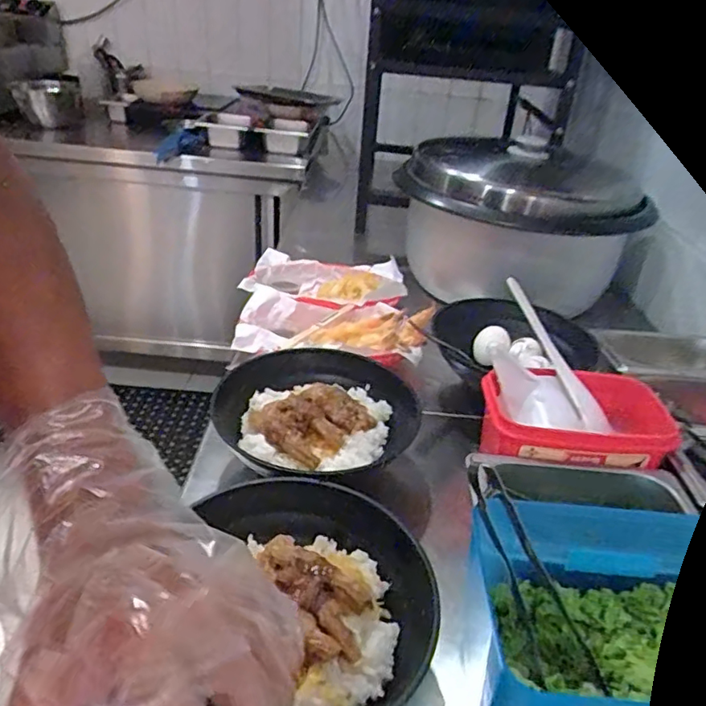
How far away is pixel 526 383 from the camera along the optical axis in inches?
20.88

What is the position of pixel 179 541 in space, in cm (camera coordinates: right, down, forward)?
(-7.7, 8.4, 25.4)

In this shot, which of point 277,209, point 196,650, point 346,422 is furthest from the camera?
point 277,209

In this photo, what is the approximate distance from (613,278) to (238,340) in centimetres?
62.0

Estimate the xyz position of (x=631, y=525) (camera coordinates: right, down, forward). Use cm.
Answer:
(18.0, 11.2, 37.0)

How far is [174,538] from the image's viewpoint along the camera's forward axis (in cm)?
25.5

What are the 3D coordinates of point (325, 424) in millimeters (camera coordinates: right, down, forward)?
(-24, 62, 496)

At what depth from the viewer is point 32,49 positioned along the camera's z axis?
187.0cm

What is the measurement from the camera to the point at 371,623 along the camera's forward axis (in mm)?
345

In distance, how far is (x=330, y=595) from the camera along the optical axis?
344 mm

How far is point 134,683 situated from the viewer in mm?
198

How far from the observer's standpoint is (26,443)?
265mm

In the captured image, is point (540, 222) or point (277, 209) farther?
point (277, 209)

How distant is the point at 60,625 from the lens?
219mm

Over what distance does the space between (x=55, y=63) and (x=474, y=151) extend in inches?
65.45

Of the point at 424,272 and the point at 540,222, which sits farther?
the point at 424,272

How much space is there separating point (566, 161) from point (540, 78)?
13.98 inches

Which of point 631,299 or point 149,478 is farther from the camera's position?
point 631,299

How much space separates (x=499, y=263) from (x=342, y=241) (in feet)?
2.42

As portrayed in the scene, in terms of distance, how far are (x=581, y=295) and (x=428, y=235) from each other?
281 mm

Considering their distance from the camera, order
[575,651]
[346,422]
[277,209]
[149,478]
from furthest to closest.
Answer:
[277,209]
[346,422]
[575,651]
[149,478]

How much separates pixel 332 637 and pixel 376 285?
1.712 feet

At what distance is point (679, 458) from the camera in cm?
49.5
